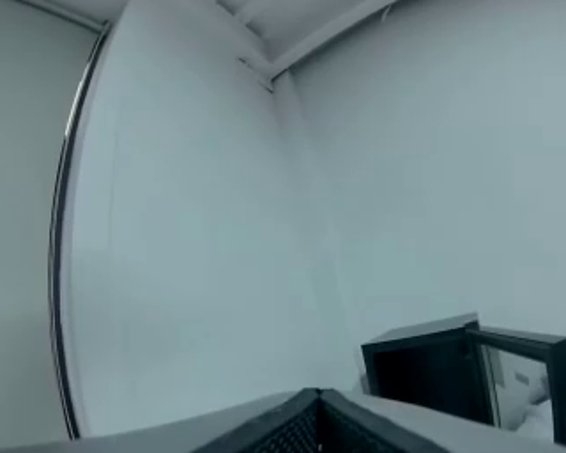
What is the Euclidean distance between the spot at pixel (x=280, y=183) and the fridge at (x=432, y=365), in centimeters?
114.8 centimeters
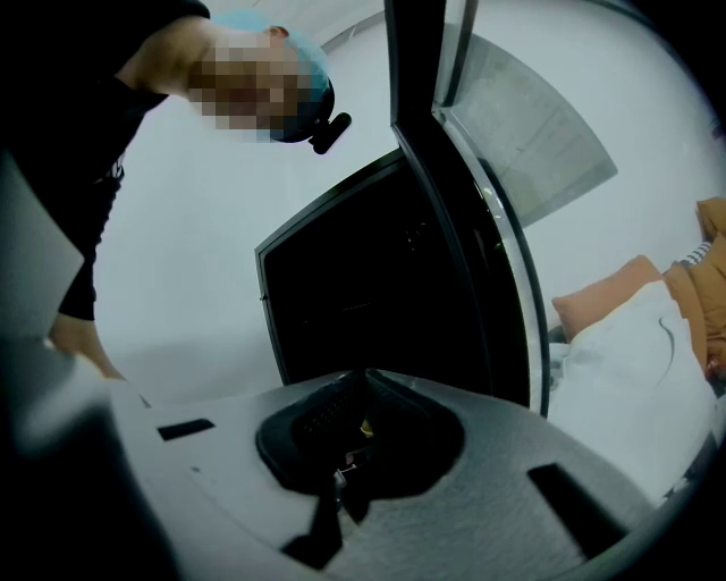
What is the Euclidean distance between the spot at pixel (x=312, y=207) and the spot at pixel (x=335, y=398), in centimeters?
26.6 centimeters
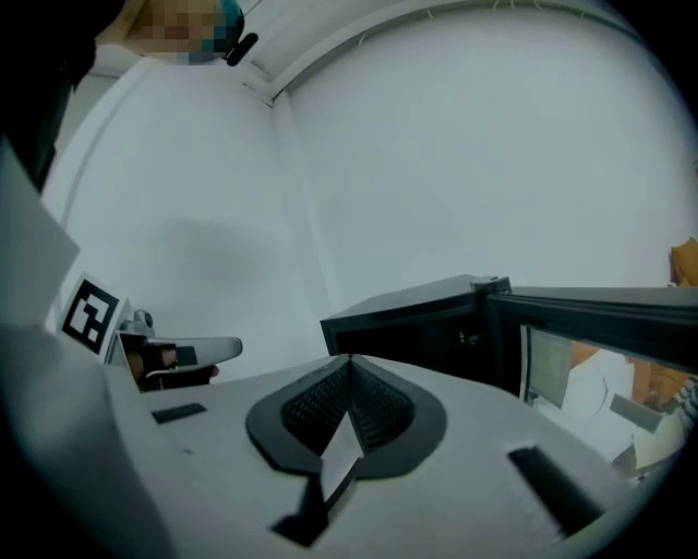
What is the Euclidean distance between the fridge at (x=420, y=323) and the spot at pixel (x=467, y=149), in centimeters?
72.4 centimeters
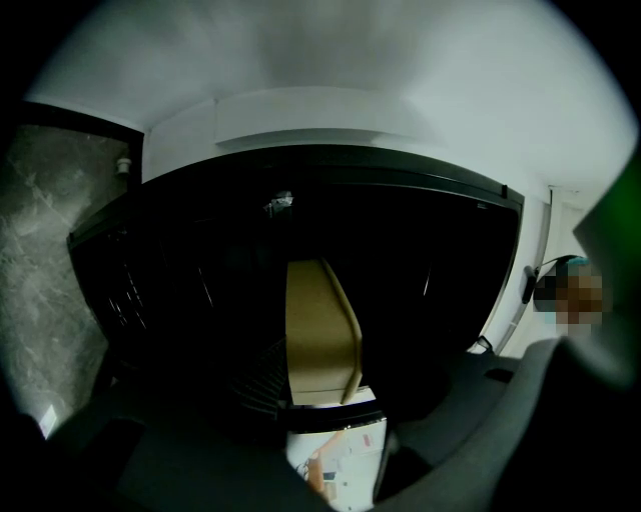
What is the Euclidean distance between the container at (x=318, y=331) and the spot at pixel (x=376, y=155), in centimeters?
14.7 centimeters
